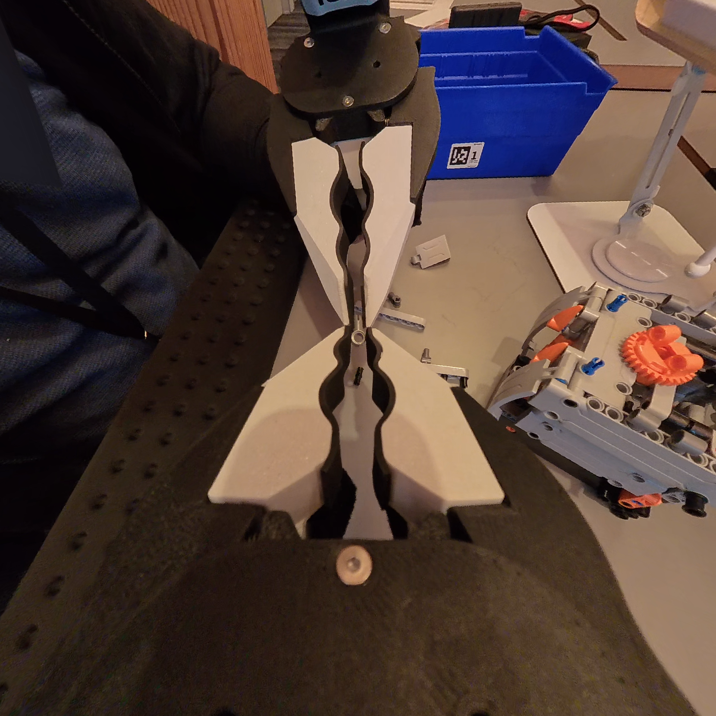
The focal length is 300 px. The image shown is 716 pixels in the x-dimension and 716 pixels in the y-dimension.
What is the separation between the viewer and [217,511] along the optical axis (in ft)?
0.199

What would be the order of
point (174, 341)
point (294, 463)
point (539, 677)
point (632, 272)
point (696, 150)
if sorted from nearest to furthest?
point (539, 677) < point (294, 463) < point (174, 341) < point (632, 272) < point (696, 150)

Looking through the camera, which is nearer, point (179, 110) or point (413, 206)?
point (413, 206)

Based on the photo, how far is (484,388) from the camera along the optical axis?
248 mm

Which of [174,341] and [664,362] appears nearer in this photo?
[664,362]

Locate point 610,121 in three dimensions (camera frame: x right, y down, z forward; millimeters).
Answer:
(413, -387, 492)

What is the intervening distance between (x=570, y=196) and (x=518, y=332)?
0.815 feet

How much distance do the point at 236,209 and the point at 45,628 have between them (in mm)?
373

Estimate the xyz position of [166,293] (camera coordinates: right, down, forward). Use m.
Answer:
(-0.178, -0.060, 0.278)

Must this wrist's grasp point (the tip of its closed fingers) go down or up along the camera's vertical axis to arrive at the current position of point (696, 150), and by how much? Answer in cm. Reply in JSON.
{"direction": "up", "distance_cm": 29.0}

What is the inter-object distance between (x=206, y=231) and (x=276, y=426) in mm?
394

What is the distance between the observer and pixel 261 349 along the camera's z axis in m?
0.255

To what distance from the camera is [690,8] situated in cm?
20.5

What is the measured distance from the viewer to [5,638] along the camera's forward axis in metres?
0.154

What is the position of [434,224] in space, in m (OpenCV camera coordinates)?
(0.092, -0.161, 0.362)

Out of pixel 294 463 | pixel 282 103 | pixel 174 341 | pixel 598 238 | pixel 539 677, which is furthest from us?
pixel 598 238

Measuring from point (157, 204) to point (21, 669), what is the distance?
1.259 ft

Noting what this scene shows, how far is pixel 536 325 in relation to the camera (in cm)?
20.8

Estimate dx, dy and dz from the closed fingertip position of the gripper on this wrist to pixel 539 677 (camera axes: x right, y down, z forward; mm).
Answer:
(23, 56, -114)

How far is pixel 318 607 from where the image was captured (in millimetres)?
45

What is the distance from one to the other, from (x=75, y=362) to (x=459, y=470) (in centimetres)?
26.9

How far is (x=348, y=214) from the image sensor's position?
0.208 meters

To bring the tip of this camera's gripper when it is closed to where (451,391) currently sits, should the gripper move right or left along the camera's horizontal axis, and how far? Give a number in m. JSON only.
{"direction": "right", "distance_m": 0.029}

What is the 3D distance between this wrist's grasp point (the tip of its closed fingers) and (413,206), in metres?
0.066

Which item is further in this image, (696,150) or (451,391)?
(696,150)

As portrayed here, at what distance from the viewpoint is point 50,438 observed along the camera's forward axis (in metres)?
0.214

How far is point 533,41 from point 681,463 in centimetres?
59.7
